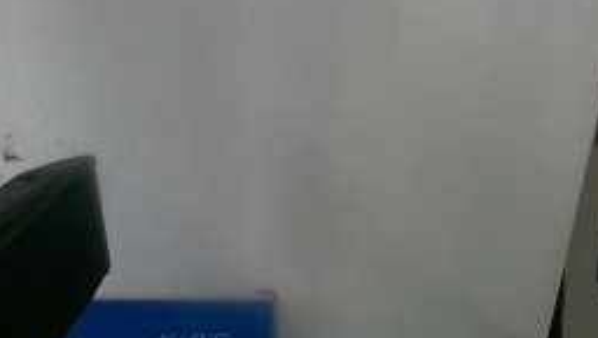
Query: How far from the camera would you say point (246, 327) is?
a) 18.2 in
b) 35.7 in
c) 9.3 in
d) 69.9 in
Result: c)
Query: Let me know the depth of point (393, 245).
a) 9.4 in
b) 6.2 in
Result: a)
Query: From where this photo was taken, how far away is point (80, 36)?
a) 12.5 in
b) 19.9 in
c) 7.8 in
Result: c)
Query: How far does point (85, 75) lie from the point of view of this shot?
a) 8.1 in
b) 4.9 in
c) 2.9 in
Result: a)
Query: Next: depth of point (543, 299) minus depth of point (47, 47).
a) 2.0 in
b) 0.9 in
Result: a)
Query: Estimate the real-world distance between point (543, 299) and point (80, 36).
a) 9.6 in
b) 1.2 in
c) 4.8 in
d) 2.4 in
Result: a)
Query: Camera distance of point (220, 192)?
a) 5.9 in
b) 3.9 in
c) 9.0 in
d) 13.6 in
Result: c)
